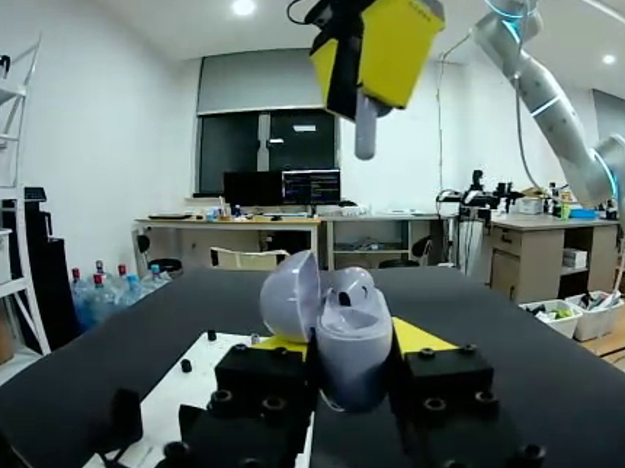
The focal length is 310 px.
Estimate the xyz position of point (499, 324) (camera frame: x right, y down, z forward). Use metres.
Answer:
(0.262, 0.138, 0.367)

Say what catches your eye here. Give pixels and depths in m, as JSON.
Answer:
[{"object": "small whitish earbud", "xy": [367, 127], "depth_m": 0.097}, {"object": "case", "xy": [340, 323], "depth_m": 0.096}]

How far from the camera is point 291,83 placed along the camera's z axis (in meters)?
2.902

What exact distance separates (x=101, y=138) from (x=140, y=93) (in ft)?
2.242

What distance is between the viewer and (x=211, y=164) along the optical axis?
313.3 centimetres

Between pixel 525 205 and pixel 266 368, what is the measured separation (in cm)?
287.6

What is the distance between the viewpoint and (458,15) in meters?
1.837

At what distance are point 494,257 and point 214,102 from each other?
306.0 centimetres

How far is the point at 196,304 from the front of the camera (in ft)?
1.670

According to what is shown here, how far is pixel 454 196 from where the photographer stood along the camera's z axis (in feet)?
7.042

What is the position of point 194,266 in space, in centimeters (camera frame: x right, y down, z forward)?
(-127.0, 36.4, 309.8)

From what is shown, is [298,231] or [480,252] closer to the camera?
[480,252]

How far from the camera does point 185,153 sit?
3.051 metres

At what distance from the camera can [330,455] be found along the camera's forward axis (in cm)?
18.8

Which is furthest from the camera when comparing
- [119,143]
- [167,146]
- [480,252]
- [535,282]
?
[167,146]

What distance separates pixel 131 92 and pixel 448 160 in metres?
3.135

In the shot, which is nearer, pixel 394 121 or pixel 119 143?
pixel 119 143

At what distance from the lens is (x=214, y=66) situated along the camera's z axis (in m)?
2.942
